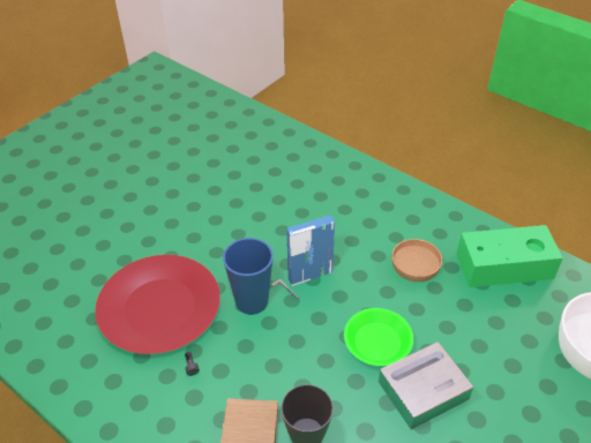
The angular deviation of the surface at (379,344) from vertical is 90°.
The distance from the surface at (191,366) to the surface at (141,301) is 15.7 cm.
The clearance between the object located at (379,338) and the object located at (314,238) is 9.9 cm.
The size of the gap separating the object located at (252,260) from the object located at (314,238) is 3.3 cm.
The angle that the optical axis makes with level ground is 46°.
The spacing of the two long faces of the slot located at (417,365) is 1.5 cm.
